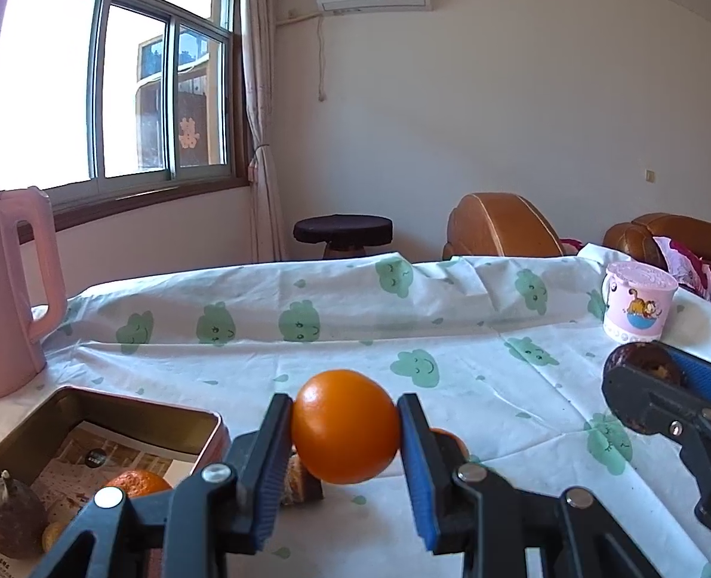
**Question:** Does the camera see the bench @ (x=474, y=381) from a shorter distance than the point at (x=558, y=160)? (Y/N)
**Answer:** Y

**Question:** distance from the point at (x=335, y=132) to the round orange fruit @ (x=344, y=426)? (Unit: inches) Round it.
**Answer:** 100 in

**Question:** Based on this photo, what's the distance between the point at (x=473, y=156) and the brass-coloured metal tin @ (x=128, y=411)? (Unit: inches) Round it.
**Answer:** 98 in

**Question:** How distant is the point at (x=318, y=447) from the bench @ (x=474, y=381)? (Unit: inches) Round it.
**Answer:** 9 in

**Question:** depth check: the brass-coloured metal tin @ (x=128, y=411) beyond the point at (x=335, y=132)? (Y/N)
**Answer:** N

